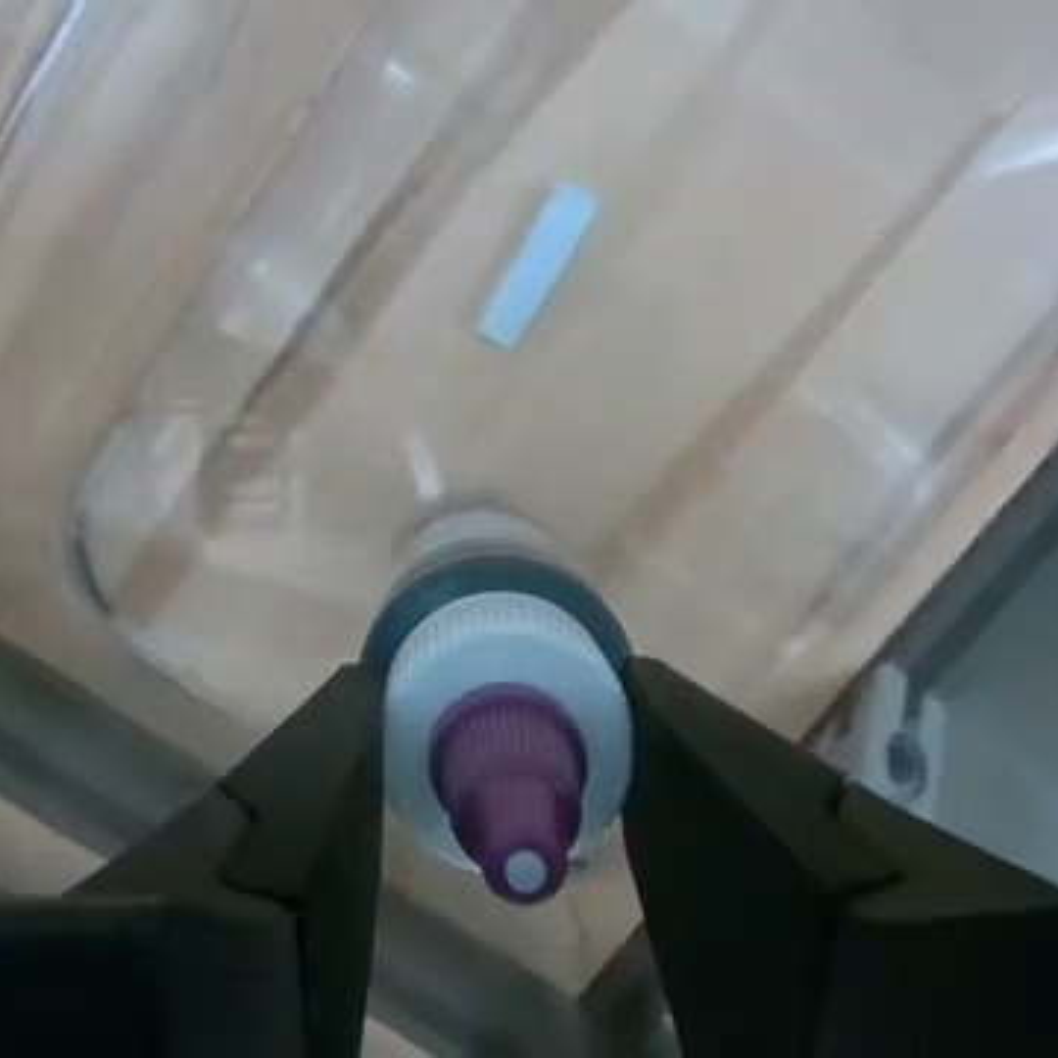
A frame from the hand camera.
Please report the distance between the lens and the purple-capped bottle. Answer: 0.094 m
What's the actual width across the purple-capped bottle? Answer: 0.014 m
